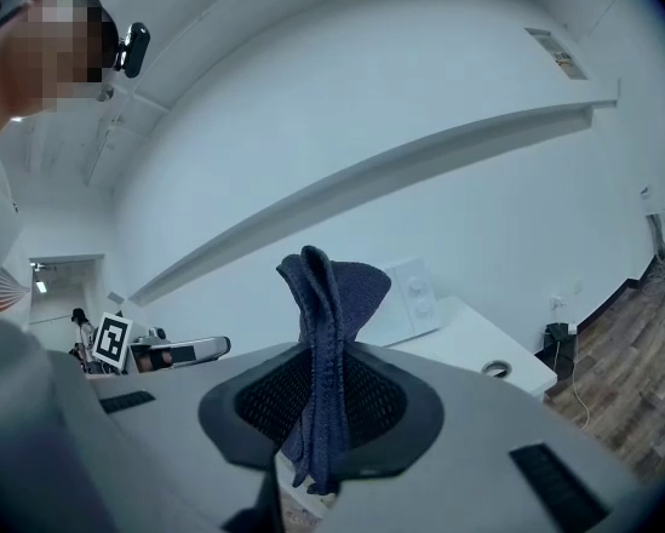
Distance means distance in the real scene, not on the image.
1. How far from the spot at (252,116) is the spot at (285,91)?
10.2 inches
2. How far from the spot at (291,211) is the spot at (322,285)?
40.7 inches
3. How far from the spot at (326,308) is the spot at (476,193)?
43.5 inches
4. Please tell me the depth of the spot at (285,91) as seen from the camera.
31.8 inches
